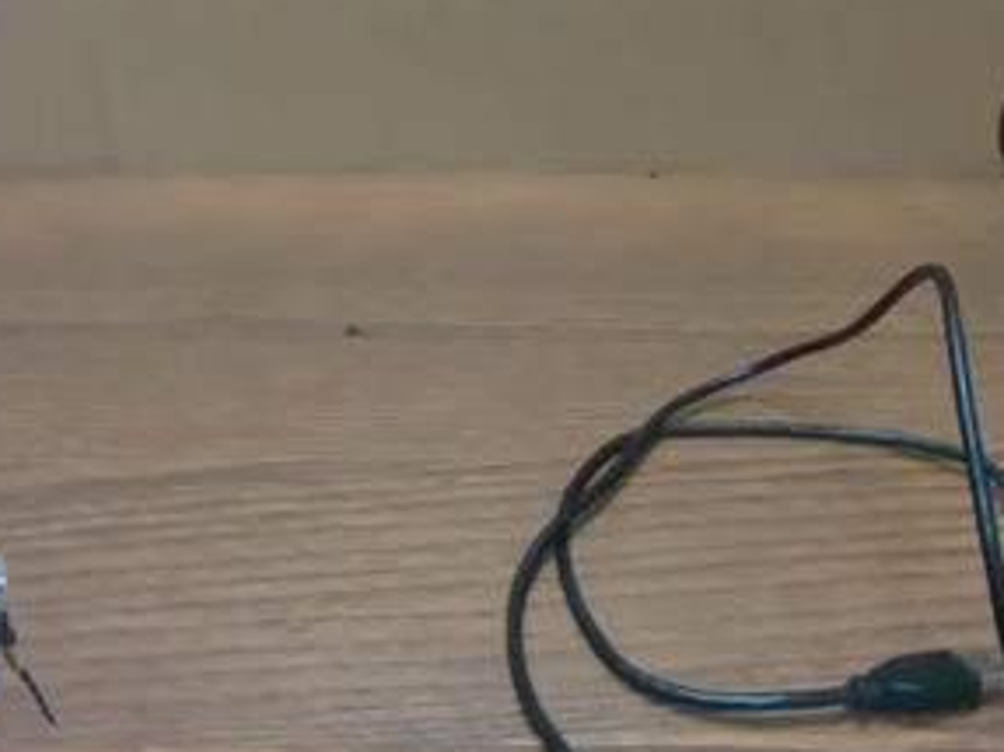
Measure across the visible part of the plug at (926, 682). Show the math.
True span: about 3.9 cm
Opposite edges: (848, 682), (988, 682)
Span in the image = 988 - 848 = 140 px
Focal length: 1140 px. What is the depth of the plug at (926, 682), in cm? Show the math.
Distance = focal length * true span / span in the image = 1140 * 3.9 / 140 = 31.8 cm
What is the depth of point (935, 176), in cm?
64.9
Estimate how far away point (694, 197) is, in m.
0.615
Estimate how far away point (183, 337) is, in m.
0.472
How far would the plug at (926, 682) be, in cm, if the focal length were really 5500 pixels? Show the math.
Distance = focal length * true span / span in the image = 5500 * 3.9 / 140 = 153.2 cm
